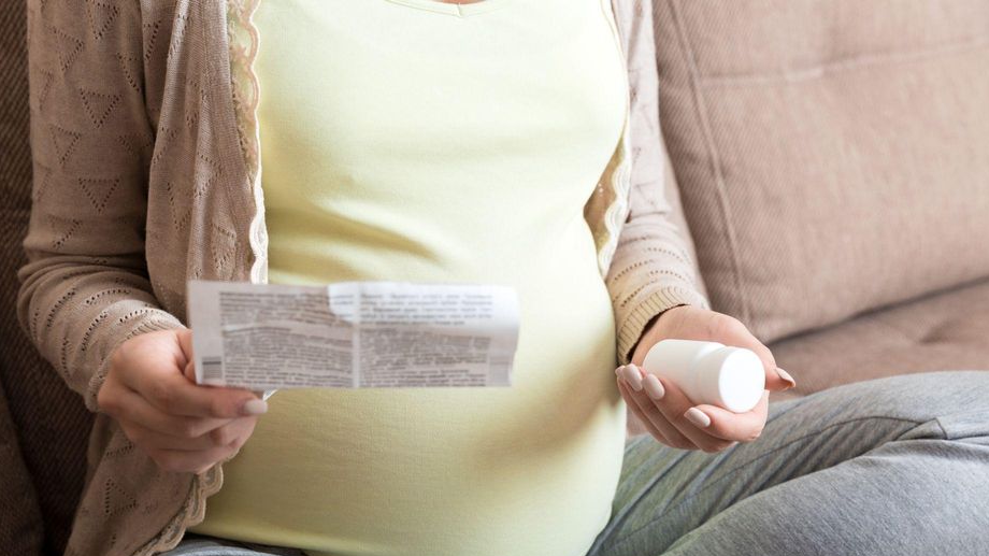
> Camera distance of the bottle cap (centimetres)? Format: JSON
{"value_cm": 99.4}
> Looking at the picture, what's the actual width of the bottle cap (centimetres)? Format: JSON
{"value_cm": 4.0}
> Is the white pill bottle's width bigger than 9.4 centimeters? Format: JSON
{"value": false}
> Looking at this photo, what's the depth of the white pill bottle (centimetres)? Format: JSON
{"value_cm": 99.5}
